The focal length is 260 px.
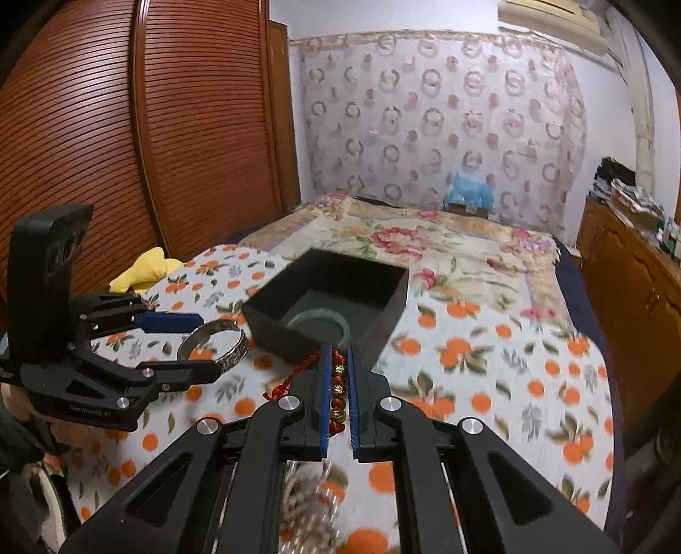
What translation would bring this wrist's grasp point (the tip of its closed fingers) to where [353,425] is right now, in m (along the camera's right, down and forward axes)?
(0.003, 0.006, -0.056)

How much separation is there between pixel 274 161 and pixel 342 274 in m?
1.199

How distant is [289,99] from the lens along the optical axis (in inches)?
69.94

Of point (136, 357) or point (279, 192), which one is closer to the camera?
point (136, 357)

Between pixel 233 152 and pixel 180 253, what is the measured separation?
511 millimetres

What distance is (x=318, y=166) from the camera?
7.138 ft

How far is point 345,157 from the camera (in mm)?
2019

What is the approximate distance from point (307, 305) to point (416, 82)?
6.506 ft

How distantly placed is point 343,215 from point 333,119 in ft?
3.777

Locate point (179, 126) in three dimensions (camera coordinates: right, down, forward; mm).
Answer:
(-603, -606, 715)

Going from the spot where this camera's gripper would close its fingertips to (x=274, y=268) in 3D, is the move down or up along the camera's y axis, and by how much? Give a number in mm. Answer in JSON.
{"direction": "up", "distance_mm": 65}

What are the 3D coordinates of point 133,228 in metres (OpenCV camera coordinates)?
(-0.742, -0.213, 0.711)

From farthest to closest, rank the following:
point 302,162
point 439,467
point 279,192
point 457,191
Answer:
point 302,162
point 457,191
point 279,192
point 439,467

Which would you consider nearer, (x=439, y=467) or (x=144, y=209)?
(x=439, y=467)

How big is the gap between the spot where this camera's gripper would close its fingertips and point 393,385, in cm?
11.7

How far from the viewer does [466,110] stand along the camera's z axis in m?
1.401

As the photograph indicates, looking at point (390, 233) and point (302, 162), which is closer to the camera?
point (390, 233)

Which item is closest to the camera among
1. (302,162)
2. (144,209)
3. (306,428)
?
(306,428)

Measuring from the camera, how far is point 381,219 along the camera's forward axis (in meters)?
1.295

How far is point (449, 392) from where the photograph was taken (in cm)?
20.8

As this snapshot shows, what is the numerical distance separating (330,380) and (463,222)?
1.308 metres

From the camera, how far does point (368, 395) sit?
8.5 centimetres

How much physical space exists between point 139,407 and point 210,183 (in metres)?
1.084

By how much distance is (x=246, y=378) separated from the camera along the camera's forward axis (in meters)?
0.238

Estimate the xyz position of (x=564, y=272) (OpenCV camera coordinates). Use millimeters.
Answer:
(957, -62, 810)

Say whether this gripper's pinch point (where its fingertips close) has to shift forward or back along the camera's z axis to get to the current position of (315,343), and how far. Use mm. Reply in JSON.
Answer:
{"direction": "forward", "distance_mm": 75}

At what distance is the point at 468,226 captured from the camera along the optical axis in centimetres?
115.3
